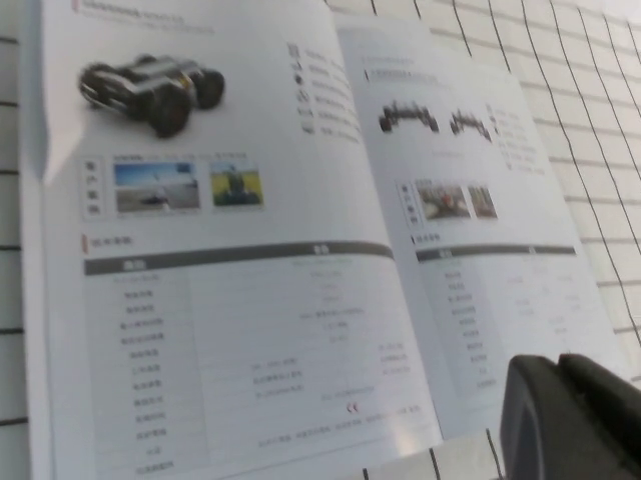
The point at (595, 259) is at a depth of 51.4 centimeters.
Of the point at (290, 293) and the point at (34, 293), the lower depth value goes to the point at (34, 293).
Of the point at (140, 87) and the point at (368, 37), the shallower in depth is the point at (140, 87).
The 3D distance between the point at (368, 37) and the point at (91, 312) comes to 31.0 centimeters.
